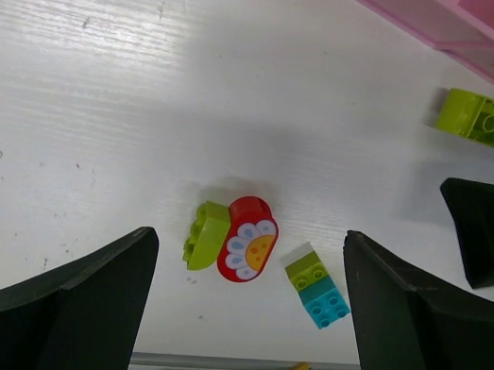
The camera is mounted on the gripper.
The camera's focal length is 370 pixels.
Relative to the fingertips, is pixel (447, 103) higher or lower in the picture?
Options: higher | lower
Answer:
higher
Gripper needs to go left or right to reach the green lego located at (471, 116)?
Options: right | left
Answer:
right
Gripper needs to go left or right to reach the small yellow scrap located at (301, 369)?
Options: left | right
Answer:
right
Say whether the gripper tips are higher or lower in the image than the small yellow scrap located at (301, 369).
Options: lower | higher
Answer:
higher
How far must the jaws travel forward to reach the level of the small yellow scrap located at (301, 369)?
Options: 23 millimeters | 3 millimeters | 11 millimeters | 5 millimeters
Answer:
23 millimeters
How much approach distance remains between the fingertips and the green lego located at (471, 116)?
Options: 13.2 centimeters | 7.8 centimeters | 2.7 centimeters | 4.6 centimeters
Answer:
13.2 centimeters
